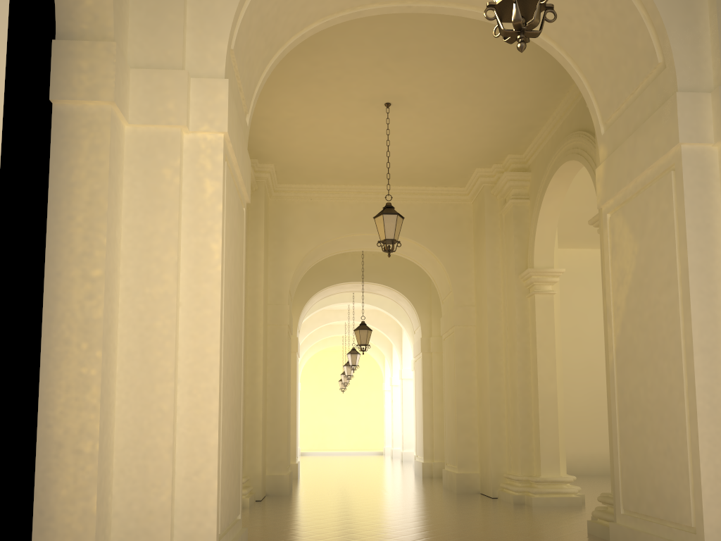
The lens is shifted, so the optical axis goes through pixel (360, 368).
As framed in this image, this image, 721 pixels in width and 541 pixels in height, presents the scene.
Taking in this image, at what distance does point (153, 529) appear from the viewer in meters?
4.28

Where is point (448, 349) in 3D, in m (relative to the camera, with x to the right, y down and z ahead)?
(2.00, -0.45, 14.07)

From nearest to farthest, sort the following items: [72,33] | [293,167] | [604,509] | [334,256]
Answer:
[72,33] → [604,509] → [293,167] → [334,256]

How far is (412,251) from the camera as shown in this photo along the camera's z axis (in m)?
14.2

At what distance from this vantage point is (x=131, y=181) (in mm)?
4511

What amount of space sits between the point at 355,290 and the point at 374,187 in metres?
5.89

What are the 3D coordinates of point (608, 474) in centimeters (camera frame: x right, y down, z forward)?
(716, 304, 1779)

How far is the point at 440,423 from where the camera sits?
57.6 ft

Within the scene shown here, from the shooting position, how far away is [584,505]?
10.8m

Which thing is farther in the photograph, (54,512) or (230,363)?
(230,363)

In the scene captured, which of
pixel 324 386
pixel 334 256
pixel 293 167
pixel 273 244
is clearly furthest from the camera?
pixel 324 386

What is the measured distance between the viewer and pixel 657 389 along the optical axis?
5.26 metres

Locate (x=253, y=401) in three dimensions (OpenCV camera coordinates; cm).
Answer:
(-207, 62, 1195)

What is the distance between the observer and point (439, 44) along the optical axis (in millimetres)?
8462

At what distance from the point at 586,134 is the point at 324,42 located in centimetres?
401

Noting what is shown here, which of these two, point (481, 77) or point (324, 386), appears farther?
point (324, 386)

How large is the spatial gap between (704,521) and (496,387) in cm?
768

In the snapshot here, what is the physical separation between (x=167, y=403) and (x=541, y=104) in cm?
846

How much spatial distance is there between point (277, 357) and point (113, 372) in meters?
8.75

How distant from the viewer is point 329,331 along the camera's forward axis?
30749 mm

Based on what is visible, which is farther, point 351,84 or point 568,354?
point 568,354

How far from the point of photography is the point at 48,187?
416 centimetres

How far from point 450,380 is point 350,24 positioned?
778 cm
